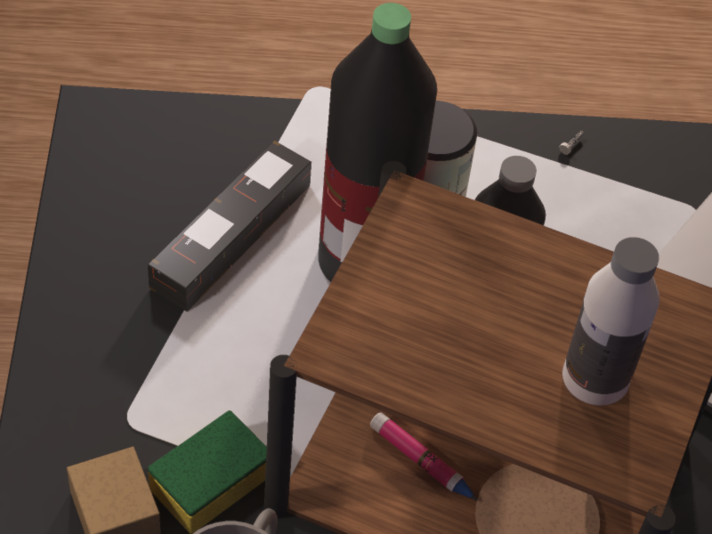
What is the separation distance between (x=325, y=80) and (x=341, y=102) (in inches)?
58.28

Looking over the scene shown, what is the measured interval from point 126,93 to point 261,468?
472mm

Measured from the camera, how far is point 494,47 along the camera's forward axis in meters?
2.845

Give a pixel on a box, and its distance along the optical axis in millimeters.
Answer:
(229, 225), 1468 millimeters

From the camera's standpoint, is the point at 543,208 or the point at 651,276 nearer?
the point at 651,276

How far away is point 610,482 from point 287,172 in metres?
0.517

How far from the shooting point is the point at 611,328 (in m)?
1.091

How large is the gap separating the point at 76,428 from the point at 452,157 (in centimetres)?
41.0

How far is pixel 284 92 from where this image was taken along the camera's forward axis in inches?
108.07

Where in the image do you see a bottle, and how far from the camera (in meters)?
[613,324], 1.087 meters

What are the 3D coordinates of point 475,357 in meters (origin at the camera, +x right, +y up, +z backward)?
(0.089, -0.067, -1.183)

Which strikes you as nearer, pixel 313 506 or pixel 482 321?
pixel 482 321

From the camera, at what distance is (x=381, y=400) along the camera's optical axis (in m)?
1.155

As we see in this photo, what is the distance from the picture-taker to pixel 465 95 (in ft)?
9.081

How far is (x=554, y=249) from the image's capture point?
125.1 centimetres

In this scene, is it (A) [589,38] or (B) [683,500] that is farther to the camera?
(A) [589,38]

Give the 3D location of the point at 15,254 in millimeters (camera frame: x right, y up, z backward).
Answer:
(-531, 19, -2496)

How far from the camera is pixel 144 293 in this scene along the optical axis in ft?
4.799

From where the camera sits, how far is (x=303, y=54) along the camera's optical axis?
2803 mm
